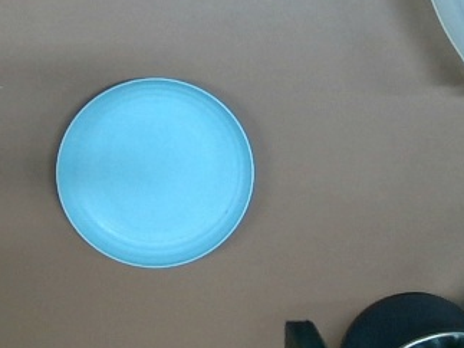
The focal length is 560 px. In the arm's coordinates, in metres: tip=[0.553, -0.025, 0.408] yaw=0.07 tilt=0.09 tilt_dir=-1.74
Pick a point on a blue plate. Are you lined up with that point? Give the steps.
Blue plate: at (154, 157)
Spot straight below the gripper: (154, 103)
Error right in the image ≈ -0.001 m
Error up in the image ≈ -0.056 m
Image right, in the arm's axes = (cos(yaw), sin(yaw)) = (cos(0.07), sin(0.07)) = (0.998, 0.070)
Image up, in the arm's axes = (-sin(yaw), cos(yaw)) = (-0.070, 0.998)
Move = error right × image right + error up × image up = -0.001 × (0.998, 0.070) + (-0.056) × (-0.070, 0.998) = (0.003, -0.056) m
Target = tip + move = (0.553, -0.025) + (0.003, -0.056) = (0.556, -0.081) m
Distance to move = √(0.003² + (-0.056)²) = 0.056 m
Lined up (within 0.02 m)? 0.056 ≥ 0.02, so no
